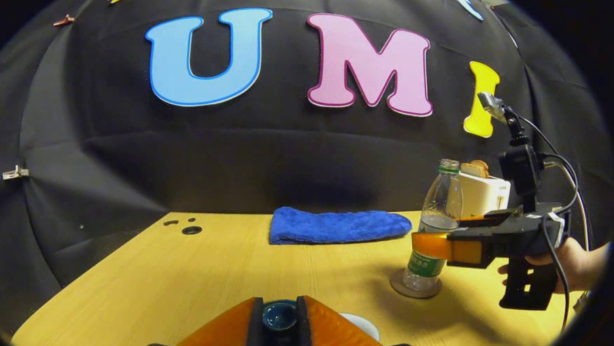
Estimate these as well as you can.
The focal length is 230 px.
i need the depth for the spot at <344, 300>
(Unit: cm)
About 27.9 cm.
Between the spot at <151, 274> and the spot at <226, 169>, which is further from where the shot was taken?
I think the spot at <226, 169>.
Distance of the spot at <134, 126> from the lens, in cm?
Maybe 46.5 cm.
